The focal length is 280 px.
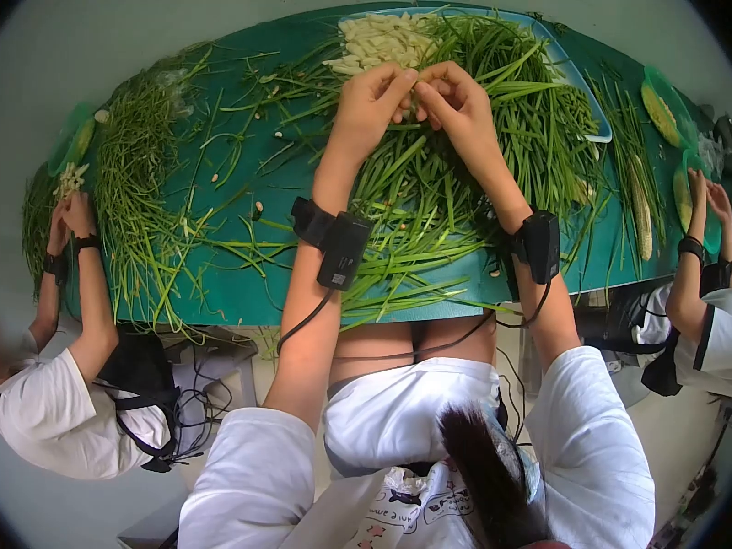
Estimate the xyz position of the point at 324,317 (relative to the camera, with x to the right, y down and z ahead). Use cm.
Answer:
(-4.3, 4.6, 29.5)

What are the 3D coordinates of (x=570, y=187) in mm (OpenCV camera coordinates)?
(278, -115, 292)

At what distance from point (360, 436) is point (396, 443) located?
63 mm

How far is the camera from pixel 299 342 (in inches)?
11.22

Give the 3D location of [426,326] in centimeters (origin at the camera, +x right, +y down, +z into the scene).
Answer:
(12.0, 10.4, 54.5)

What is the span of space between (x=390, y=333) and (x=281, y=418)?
1.025 feet

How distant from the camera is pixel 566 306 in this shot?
0.926 ft

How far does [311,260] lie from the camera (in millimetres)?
276

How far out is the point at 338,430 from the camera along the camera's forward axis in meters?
0.404

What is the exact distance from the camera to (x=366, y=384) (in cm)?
45.0

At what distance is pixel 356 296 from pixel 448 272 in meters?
0.117

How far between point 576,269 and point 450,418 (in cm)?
27.4

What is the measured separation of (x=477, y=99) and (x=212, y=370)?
0.999 m

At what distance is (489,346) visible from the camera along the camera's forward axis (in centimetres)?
46.5

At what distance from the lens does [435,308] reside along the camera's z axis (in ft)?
1.100

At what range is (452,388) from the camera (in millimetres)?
419

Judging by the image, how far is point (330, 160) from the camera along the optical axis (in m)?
0.250
